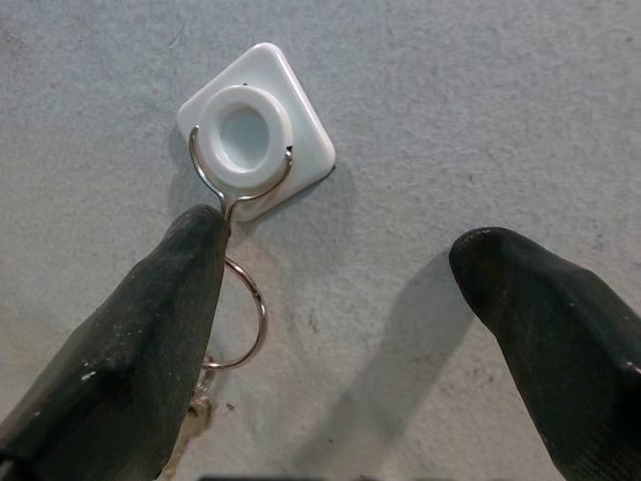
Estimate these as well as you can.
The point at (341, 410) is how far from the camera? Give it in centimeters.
13.5 centimeters, roughly.
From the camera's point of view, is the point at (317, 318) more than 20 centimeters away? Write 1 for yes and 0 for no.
0
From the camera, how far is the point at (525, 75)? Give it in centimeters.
The depth is 9.4 centimeters.
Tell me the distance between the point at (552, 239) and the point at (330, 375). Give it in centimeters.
It comes to 7.7 centimeters.
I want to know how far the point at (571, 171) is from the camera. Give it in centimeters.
Its depth is about 9.5 centimeters.
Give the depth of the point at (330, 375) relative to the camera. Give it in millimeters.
Looks like 133 millimeters.
